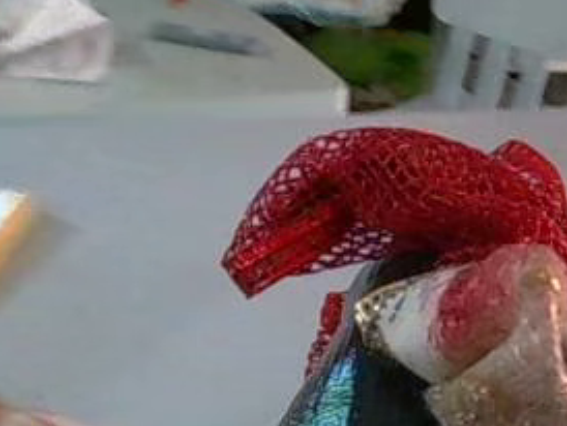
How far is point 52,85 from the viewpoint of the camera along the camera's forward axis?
1.157 metres

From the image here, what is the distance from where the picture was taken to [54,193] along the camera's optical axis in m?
0.366

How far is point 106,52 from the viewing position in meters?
1.250

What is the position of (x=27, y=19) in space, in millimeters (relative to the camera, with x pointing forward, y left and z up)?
(1272, 357, 276)

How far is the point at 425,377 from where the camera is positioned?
2.47 inches

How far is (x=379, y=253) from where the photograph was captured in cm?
7.6

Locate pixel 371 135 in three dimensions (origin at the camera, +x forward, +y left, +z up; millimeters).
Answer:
(76, -8, 7)

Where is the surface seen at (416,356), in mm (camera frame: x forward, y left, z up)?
(62, -10, -11)

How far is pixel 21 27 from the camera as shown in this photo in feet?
4.093

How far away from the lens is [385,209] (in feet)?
0.238

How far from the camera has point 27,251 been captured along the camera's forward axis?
0.327m

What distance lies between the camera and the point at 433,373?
6.2cm
